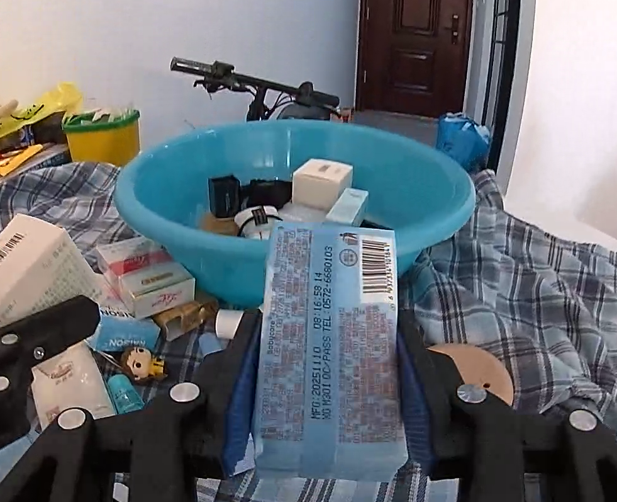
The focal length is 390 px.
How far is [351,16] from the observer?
3322mm

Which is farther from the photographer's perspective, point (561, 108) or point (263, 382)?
point (561, 108)

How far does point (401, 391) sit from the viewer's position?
9.9 centimetres

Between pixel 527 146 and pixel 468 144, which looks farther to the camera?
pixel 468 144

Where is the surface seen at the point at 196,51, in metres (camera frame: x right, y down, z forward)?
(-0.433, -0.744, 1.286)

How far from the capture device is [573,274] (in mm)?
359

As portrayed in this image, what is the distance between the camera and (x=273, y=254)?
117 millimetres

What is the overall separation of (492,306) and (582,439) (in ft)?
0.801

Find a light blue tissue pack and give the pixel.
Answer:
[331,347]

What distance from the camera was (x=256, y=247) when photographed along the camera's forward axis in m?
0.231

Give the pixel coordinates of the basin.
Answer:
[161,209]

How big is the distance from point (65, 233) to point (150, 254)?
183mm

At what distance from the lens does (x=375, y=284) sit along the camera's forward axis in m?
0.114

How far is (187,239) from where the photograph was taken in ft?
0.781

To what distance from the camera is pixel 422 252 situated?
1.253 feet

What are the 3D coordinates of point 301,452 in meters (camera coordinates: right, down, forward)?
(-0.002, 0.054, 0.094)

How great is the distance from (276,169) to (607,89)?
59.07 inches

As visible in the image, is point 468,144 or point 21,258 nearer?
point 21,258

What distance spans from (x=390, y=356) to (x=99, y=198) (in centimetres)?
50.0
